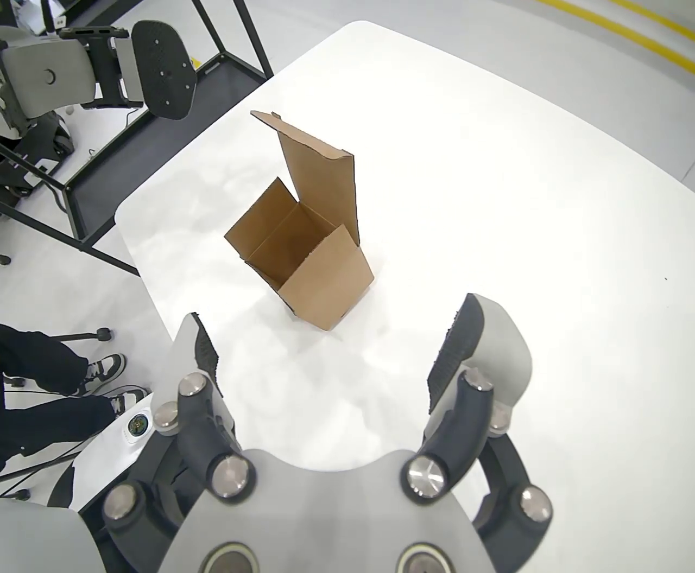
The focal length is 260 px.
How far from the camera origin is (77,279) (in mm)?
1099

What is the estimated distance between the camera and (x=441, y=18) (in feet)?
4.223

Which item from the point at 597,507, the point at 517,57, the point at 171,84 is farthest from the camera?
the point at 517,57

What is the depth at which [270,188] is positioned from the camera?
0.758ft

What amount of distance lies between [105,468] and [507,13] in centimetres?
243.5

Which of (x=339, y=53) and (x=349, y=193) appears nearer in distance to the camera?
(x=349, y=193)

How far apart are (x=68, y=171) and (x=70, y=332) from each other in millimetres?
1110

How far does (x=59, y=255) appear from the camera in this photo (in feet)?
3.847

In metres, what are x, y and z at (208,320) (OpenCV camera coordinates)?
(-0.170, 0.054, 0.342)

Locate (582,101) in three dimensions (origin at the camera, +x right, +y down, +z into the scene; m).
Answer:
(1.069, -0.778, 1.030)

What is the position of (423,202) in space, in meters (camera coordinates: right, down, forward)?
(0.109, -0.098, 0.334)

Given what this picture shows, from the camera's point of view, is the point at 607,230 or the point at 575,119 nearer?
the point at 607,230

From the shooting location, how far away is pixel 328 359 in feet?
0.967

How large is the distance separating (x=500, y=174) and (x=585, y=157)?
11.4 centimetres

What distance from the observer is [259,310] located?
1.090 ft

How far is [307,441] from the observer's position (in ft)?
0.885

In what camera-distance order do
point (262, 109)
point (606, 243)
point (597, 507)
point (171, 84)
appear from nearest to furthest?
point (171, 84) < point (597, 507) < point (606, 243) < point (262, 109)

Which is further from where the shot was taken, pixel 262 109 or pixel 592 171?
pixel 262 109

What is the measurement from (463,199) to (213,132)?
43.5 cm

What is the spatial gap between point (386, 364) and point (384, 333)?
0.106ft

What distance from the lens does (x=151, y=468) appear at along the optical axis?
2.63 inches

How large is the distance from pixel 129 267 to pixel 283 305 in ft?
2.494

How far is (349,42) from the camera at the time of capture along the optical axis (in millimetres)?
461
